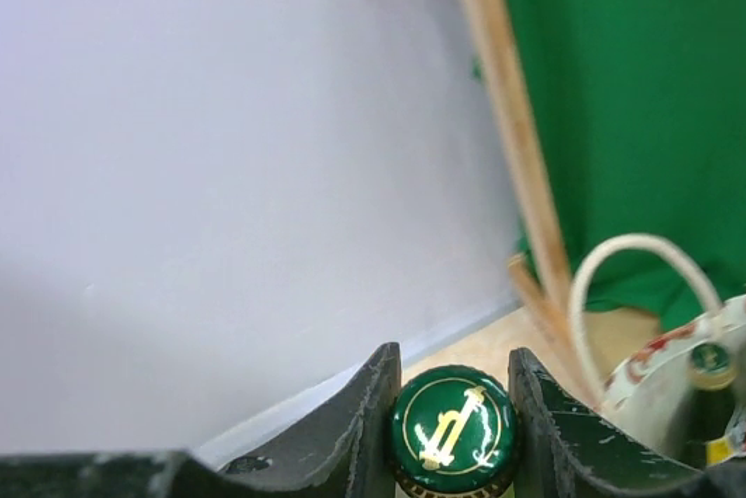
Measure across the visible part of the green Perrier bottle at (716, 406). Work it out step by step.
True size ≈ 3.8 cm
Edge pixels: (686, 404), (745, 409)
Size in pixels = √((745 − 686)² + (409 − 404)²) = 59 px
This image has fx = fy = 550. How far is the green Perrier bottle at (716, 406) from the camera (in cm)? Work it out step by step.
Depth = focal length × true size ÷ size in pixels = 550 × 3.8 ÷ 59 = 35.4 cm
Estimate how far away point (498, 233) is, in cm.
67.0
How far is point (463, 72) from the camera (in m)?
0.552
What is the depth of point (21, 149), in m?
0.449
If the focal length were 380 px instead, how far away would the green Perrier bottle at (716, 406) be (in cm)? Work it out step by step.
Depth = focal length × true size ÷ size in pixels = 380 × 3.8 ÷ 59 = 24.5 cm
